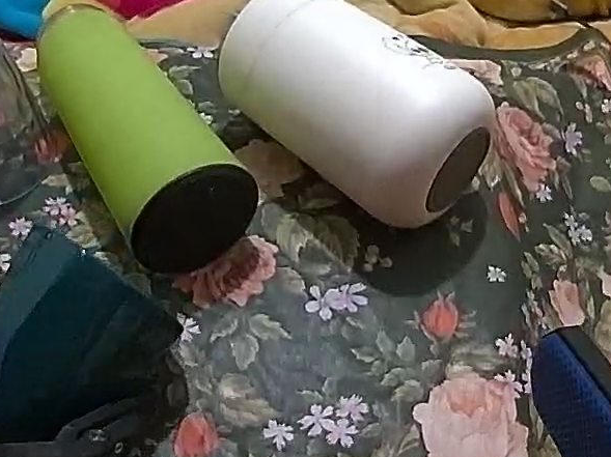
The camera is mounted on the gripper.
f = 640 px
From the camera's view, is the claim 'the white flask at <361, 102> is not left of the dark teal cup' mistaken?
No.
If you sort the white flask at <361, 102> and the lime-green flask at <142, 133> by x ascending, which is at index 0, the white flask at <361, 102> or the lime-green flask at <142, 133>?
The lime-green flask.
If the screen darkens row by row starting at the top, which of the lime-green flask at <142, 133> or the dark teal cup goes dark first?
The lime-green flask.
